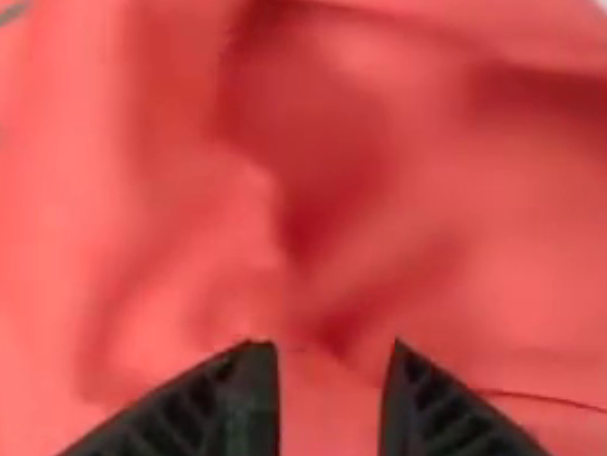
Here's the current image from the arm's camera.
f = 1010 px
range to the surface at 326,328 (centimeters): 15.8
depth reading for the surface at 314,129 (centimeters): 15.7
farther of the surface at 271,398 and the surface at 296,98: surface at 296,98
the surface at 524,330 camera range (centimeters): 16.2
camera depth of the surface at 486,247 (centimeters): 16.0
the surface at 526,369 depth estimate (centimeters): 16.3
